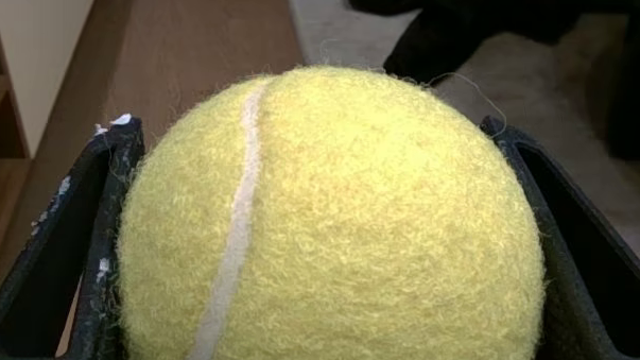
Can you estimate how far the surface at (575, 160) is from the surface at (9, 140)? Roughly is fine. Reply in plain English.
The surface at (9, 140) and the surface at (575, 160) sit about 3 feet from each other.
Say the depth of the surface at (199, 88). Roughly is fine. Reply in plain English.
The surface at (199, 88) lies at roughly 4 feet from the camera.
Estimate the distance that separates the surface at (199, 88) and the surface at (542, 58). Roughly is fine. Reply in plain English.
Measured point to point, the surface at (199, 88) and the surface at (542, 58) are 2 feet apart.
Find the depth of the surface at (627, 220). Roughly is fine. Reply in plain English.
The surface at (627, 220) appears at a camera distance of 4 feet.
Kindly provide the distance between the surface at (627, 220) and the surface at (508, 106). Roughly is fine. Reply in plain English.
Measured in 3D, the distance from the surface at (627, 220) to the surface at (508, 106) is 1 foot.
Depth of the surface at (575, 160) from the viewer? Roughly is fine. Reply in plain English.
Measured from the camera, the surface at (575, 160) is 4 feet away.
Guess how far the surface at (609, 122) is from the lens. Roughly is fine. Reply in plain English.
The surface at (609, 122) lies at roughly 4 feet from the camera.
